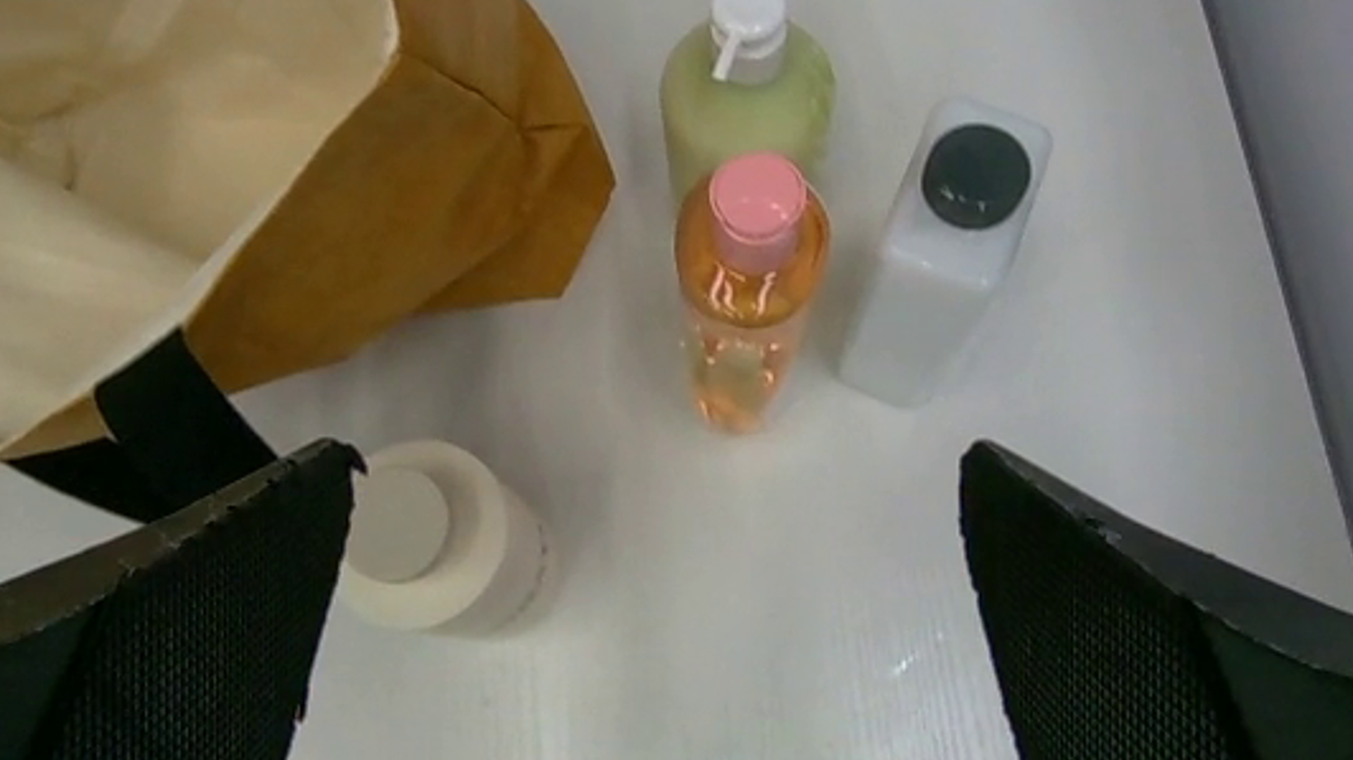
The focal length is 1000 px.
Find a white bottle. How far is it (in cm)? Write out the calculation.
Pixel: (954, 235)
Edges: (885, 232), (1003, 279)
Apparent span = √((1003 − 885)² + (279 − 232)²) = 127 px
True span ≈ 4.4 cm
Depth = focal length × true span / apparent span = 1000 × 4.4 / 127 = 34.6 cm
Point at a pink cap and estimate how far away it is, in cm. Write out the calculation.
Pixel: (756, 191)
Edges: (759, 153), (759, 273)
Apparent span = 273 − 153 = 120 px
True span ≈ 3.9 cm
Depth = focal length × true span / apparent span = 1000 × 3.9 / 120 = 32.5 cm
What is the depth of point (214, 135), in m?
0.559
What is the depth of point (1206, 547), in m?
0.466
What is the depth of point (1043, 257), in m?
0.518
